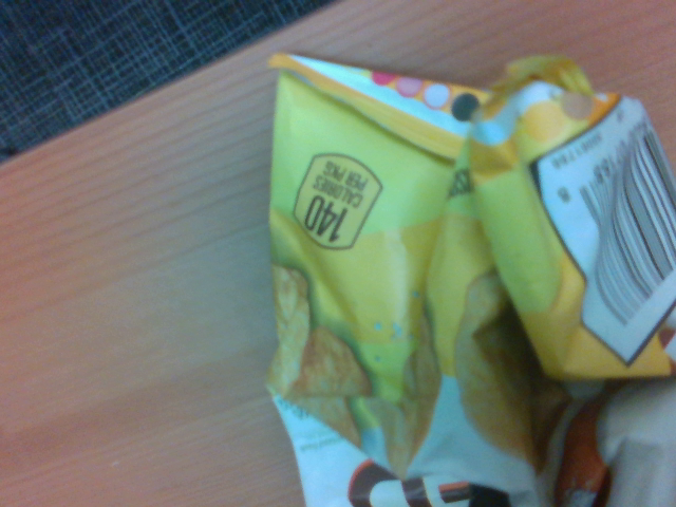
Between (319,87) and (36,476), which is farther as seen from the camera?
(36,476)

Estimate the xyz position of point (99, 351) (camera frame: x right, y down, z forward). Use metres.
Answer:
(-0.059, 0.024, 0.160)

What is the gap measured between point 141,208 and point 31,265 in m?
0.032

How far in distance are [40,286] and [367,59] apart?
94 millimetres

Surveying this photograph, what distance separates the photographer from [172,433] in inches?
6.44

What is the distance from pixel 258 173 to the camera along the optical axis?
0.468ft

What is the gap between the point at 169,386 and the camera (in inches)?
6.32

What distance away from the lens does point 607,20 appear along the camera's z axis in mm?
127

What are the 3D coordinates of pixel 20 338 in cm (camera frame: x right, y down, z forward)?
(-7.9, 2.1, 16.1)

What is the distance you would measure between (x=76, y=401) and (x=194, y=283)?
1.82 inches

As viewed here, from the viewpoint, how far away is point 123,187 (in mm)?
146

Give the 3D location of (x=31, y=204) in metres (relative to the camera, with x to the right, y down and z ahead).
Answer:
(-0.071, -0.012, 0.149)

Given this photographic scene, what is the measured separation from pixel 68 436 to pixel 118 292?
4.4 centimetres

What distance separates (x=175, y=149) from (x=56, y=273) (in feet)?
0.143

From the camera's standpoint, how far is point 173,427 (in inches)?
6.43

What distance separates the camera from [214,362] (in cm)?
15.7

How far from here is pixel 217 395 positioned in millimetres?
160

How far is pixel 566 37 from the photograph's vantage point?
128 millimetres
